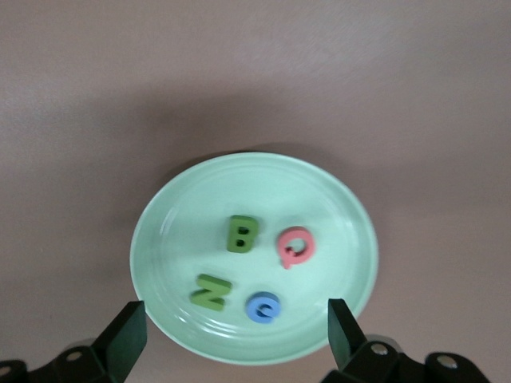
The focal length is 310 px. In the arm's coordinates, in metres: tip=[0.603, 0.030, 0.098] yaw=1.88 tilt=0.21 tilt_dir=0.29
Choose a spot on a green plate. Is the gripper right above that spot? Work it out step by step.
Green plate: at (284, 191)
Where the gripper would land: (243, 228)
Gap right in the picture ~ 0.034 m
Gap up in the picture ~ 0.030 m
Picture right, in the arm's axes = (cos(yaw), sin(yaw)) = (cos(1.88), sin(1.88)) = (-0.304, 0.953)
Picture up, in the arm's axes = (-sin(yaw), cos(yaw)) = (-0.953, -0.304)
Move = gap right * picture right + gap up * picture up = 0.034 * (-0.304, 0.953) + 0.030 * (-0.953, -0.304) = (-0.039, 0.023) m
Target = tip + move = (0.603, 0.030) + (-0.039, 0.023) = (0.564, 0.053) m
Length of the move = sqrt((-0.039)**2 + 0.023**2) = 0.045 m
Lined up (within 0.02 m)? 0.045 >= 0.02, so no
